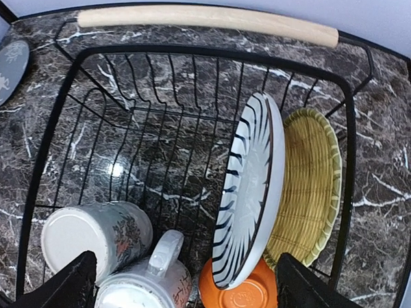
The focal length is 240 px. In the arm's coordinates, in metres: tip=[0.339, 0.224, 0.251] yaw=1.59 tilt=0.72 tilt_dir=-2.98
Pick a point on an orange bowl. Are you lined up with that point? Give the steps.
Orange bowl: at (244, 296)
Going straight down, the gripper lands at: (209, 229)
Gap right in the image ≈ 0.044 m
Gap up in the image ≈ -0.076 m
Image right, in the arm's axes = (cos(yaw), sin(yaw)) = (cos(1.59), sin(1.59)) = (-0.019, 1.000)
Image up, in the arm's axes = (-sin(yaw), cos(yaw)) = (-1.000, -0.019)
Move = gap right · image right + gap up · image up = 0.044 · (-0.019, 1.000) + (-0.076) · (-1.000, -0.019) = (0.075, 0.045) m
Goal = tip + move = (0.339, 0.224) + (0.075, 0.045) = (0.414, 0.269) m
Length of the move = √(0.075² + 0.045²) = 0.087 m
Lined up (within 0.02 m)? 0.087 ≥ 0.02, so no
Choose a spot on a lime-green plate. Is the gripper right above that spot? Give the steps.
Lime-green plate: at (308, 189)
Going straight down, the gripper lands at: (209, 229)
Gap right in the image ≈ 0.108 m
Gap up in the image ≈ 0.042 m
Image right, in the arm's axes = (cos(yaw), sin(yaw)) = (cos(1.59), sin(1.59)) = (-0.019, 1.000)
Image up, in the arm's axes = (-sin(yaw), cos(yaw)) = (-1.000, -0.019)
Move = gap right · image right + gap up · image up = 0.108 · (-0.019, 1.000) + 0.042 · (-1.000, -0.019) = (-0.044, 0.107) m
Goal = tip + move = (0.339, 0.224) + (-0.044, 0.107) = (0.295, 0.331) m
Length of the move = √((-0.044)² + 0.107²) = 0.116 m
Lined up (within 0.02 m)? 0.116 ≥ 0.02, so no
